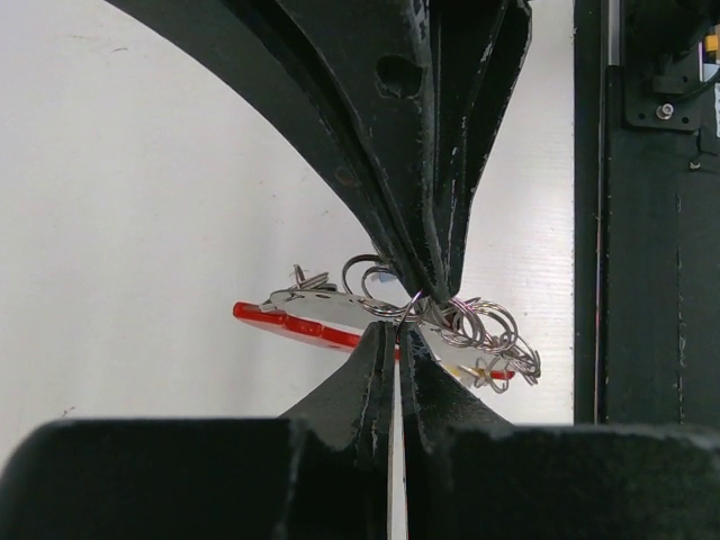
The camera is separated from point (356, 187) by 10.9 centimetres.
